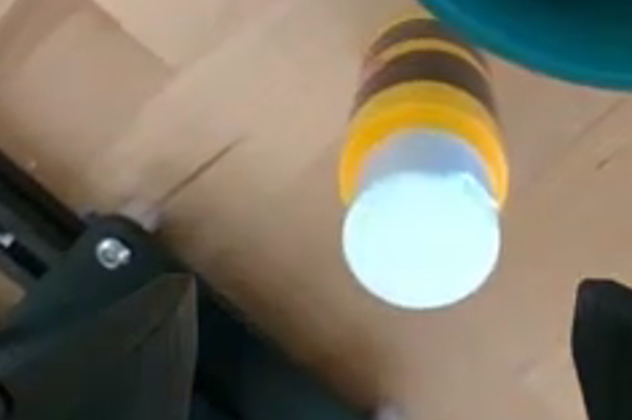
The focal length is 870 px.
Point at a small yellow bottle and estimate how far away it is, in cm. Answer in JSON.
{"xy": [421, 172], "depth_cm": 14.8}
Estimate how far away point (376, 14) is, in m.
0.234
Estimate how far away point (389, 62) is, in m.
0.194
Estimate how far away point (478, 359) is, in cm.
27.1
